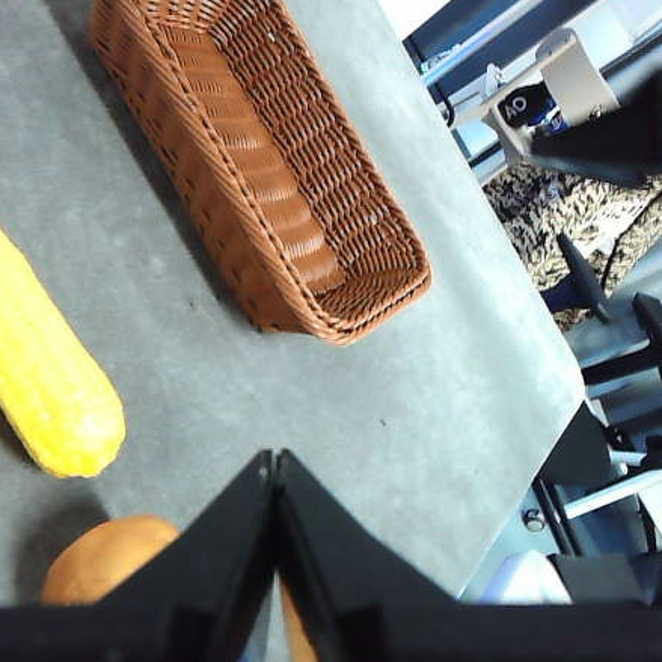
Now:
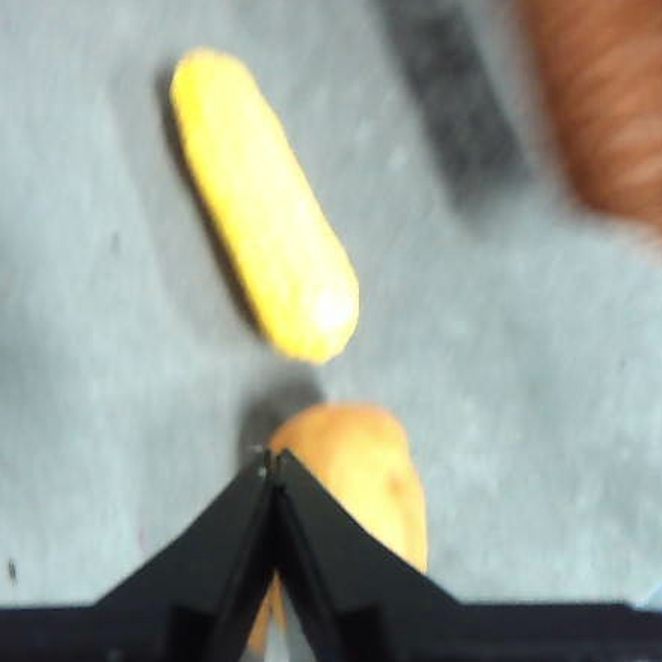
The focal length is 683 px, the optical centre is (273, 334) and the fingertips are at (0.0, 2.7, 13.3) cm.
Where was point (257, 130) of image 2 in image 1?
[0, 261]
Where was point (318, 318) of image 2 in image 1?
[85, 437]
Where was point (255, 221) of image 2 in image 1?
[6, 352]
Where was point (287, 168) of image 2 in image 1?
[36, 294]
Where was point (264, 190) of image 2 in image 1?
[13, 320]
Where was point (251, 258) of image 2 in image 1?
[7, 388]
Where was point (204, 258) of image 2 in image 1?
out of view
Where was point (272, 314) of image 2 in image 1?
[37, 439]
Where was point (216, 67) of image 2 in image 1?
out of view
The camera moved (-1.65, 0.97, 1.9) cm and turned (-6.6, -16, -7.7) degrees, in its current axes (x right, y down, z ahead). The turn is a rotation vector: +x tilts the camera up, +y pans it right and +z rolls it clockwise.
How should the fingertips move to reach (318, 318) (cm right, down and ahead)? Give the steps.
In image 1: (85, 437)
Lens distortion: small
Corrected for the turn = (85, 437) rotated by (6.6, 16, 7.7) degrees = (274, 343)
Shift in x = 274 - 318 = -44 px
Pixels from centre = 274 - 273 = 1 px
Depth = (focal length * move right - pixels from centre * move ahead) / shift = (683 * (-1.65) - 1 * 1.9) / (-44) = (-1126.95 - 1.9) / (-44) = -1128.85 / (-44) = 25.7 cm
Right of the camera = (x - centre x) * depth / focal length = (318 - 273) * 25.7 / 683 = 1.7 cm
Down from the camera = (y - centre y) * depth / focal length = (318 - 334) * 25.7 / 683 = -0.6 cm
From the fingertips = (right, down, depth) - fingertips = (1.7, -0.6, 25.7) - (0.0, 2.7, 13.3) = (1.7, -3.3, 12.4) cm
If I closed now, would that point be between the fingertips? no
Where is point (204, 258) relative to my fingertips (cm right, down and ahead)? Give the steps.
In image 1: out of view, so can't triangulate
Estimated depth ≈ 28.9 cm
Right of the camera = (x - centre x) * depth / focal length = (204 - 273) * 28.9 / 683 = -2.9 cm
Down from the camera = (y - centre y) * depth / focal length = (258 - 334) * 28.9 / 683 = -3.2 cm
From the fingertips = (right, down, depth) - fingertips = (-2.9, -3.2, 28.9) - (0.0, 2.7, 13.3) = (-2.9, -5.9, 15.6) cm
If I closed now, would that point be between the fingertips? no
